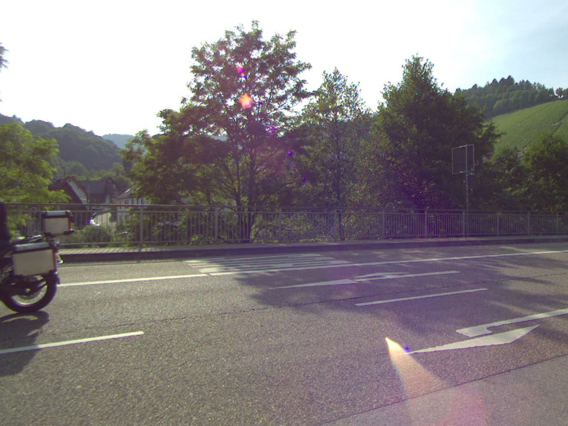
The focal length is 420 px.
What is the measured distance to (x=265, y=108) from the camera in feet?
66.1

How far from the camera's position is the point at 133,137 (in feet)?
63.8

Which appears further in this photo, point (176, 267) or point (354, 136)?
point (354, 136)

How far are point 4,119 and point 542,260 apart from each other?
1711cm

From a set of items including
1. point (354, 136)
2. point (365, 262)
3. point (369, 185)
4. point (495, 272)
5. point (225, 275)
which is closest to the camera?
point (225, 275)

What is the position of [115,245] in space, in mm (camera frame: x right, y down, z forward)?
(-2310, 430, 6068)

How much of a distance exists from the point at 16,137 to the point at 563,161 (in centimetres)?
5067

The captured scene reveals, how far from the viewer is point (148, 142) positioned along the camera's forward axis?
19.8 metres

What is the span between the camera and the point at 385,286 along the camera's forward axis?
7529 mm

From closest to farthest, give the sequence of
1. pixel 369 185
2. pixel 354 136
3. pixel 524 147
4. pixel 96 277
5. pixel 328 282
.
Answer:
pixel 96 277 → pixel 328 282 → pixel 354 136 → pixel 369 185 → pixel 524 147

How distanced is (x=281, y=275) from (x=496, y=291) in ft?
13.1

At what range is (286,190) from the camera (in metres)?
18.5

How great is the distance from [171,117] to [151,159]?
211cm

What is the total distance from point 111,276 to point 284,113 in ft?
65.5

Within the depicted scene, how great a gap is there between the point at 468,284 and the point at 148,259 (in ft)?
18.4

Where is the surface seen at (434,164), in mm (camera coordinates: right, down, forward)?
(9861, -3054, 26872)

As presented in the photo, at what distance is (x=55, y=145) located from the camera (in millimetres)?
15523

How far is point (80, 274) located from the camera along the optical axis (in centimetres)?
612

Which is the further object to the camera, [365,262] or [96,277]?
[365,262]

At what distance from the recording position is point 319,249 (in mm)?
13030

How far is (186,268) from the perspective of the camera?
31.2 feet

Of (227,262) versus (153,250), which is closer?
(153,250)

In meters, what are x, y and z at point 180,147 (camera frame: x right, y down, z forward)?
(-4.44, -2.72, 18.72)
